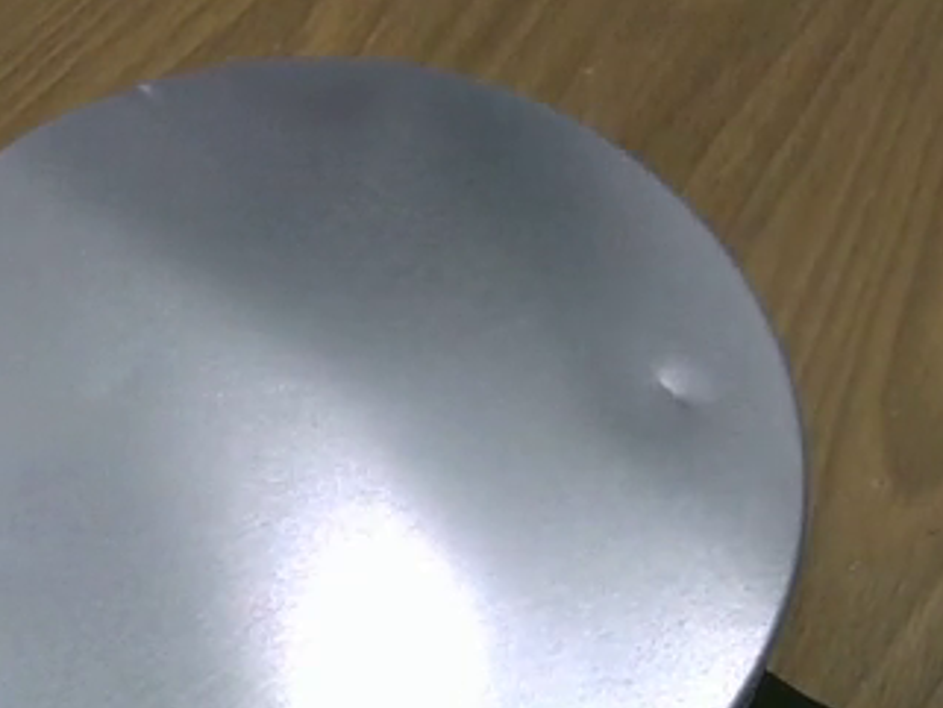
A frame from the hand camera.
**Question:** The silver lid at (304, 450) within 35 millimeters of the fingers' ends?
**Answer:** no

